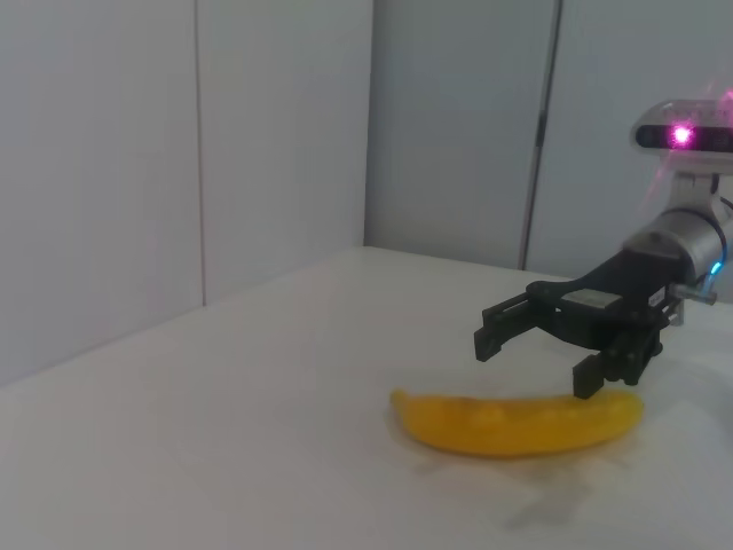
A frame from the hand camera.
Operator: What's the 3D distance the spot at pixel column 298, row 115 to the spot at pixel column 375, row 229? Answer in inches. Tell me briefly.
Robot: Just about 10.5 inches.
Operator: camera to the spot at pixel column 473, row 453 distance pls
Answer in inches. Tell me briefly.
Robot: About 18.4 inches.
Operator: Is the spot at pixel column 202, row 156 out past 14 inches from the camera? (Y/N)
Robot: Y
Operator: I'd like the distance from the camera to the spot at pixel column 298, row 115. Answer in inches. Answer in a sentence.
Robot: I'd say 33.8 inches.
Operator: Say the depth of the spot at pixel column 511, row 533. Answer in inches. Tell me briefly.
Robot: Roughly 15.2 inches from the viewpoint.
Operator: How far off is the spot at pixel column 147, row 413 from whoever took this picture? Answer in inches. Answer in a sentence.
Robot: I'd say 20.1 inches.
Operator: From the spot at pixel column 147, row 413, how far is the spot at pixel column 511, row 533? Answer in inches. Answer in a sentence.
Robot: The distance is about 10.7 inches.
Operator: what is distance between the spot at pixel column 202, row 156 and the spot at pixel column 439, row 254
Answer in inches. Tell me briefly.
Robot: 16.8 inches
